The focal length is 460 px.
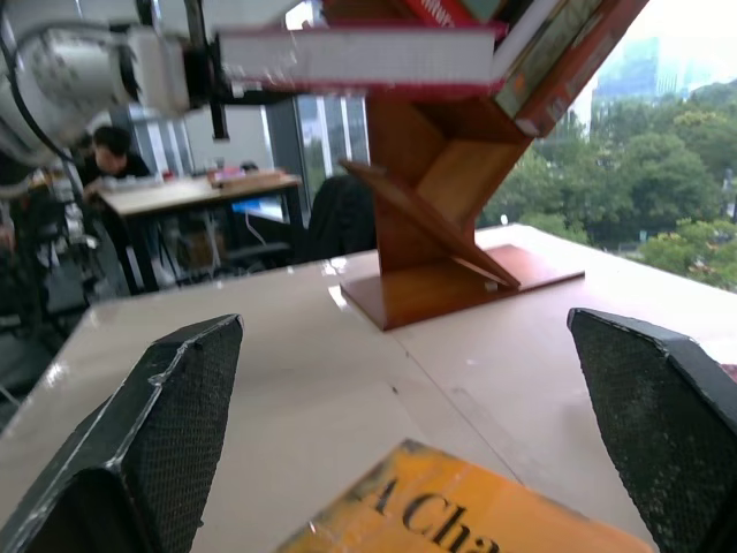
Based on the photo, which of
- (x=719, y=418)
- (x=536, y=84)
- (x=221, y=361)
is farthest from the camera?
(x=536, y=84)

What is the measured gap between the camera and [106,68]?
34.8cm

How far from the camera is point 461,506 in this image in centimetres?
22.1

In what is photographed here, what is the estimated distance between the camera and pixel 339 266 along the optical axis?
711 mm

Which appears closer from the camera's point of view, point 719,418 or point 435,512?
point 719,418

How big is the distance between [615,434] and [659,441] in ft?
0.039

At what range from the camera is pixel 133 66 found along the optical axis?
0.345 m

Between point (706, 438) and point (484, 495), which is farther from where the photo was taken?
point (484, 495)

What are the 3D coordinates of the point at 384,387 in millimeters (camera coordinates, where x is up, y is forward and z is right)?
(-94, 388, 19)

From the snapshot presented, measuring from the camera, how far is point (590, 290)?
521mm

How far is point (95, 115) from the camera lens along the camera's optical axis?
0.391 meters

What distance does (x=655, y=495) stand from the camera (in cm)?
7.2

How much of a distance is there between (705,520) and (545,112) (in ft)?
1.387

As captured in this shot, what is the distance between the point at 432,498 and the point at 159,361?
7.74 inches

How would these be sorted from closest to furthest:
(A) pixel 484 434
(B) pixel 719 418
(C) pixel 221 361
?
(B) pixel 719 418 → (C) pixel 221 361 → (A) pixel 484 434

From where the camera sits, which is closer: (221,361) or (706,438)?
(706,438)

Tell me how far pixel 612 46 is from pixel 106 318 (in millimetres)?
694

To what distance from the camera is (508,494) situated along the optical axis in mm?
223

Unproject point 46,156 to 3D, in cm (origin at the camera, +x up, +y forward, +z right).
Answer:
(11.0, 40.6, -28.5)

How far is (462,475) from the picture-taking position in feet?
0.792

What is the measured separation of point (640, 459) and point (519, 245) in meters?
0.634

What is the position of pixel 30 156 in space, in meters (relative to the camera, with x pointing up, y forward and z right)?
(0.109, 0.402, -0.297)

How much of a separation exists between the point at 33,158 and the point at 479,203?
0.427m
